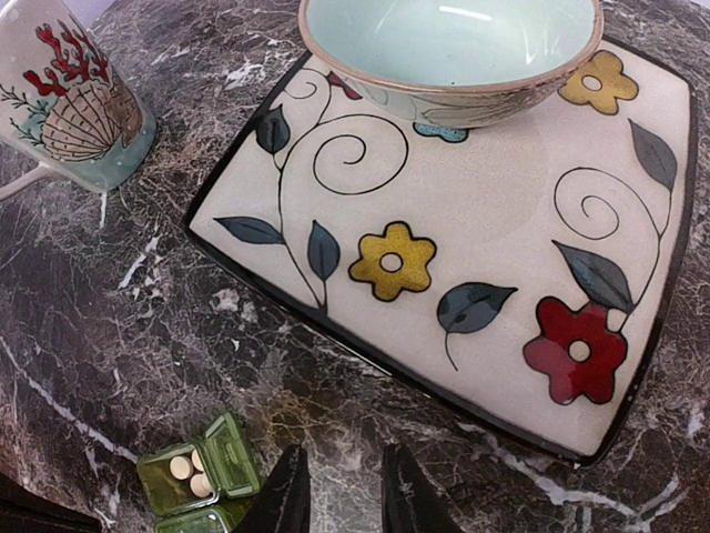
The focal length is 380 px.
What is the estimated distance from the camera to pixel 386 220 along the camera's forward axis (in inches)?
6.24

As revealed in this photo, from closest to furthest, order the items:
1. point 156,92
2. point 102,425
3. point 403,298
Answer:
point 403,298 → point 102,425 → point 156,92

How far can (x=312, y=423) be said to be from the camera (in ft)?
0.48

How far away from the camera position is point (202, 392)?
0.16m

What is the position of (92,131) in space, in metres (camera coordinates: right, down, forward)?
(-0.151, -0.081, 0.184)

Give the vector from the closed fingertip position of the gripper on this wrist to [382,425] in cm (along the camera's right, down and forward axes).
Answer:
(1.4, 1.0, 4.7)

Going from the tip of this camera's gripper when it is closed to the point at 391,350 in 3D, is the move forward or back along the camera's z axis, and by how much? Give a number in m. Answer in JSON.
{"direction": "forward", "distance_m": 0.039}

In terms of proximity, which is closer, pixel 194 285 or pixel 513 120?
pixel 513 120

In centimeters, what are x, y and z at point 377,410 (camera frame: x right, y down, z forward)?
(1.3, 5.7, 14.3)

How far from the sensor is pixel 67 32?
0.466 feet

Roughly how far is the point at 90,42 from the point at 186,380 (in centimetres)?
20.4

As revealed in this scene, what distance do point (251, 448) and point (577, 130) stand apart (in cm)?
20.8

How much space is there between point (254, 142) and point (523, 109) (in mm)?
127

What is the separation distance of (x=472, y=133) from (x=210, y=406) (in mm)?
175

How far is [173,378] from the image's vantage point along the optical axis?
0.559 feet

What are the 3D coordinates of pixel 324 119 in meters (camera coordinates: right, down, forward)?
(-0.010, -0.075, 0.184)

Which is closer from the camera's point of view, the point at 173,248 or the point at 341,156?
the point at 341,156

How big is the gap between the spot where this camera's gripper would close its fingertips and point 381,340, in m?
0.05

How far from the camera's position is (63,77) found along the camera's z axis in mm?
149

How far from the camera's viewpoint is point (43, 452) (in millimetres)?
177

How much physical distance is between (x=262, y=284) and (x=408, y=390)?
73mm

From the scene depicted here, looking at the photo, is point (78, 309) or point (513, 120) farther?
point (78, 309)

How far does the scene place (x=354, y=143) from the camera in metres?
0.18

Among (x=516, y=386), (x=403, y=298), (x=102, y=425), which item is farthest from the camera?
(x=102, y=425)

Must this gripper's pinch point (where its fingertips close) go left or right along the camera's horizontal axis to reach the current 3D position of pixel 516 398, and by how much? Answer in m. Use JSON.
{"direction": "right", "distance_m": 0.059}

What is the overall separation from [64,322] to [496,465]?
0.26m

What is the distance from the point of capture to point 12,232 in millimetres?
262
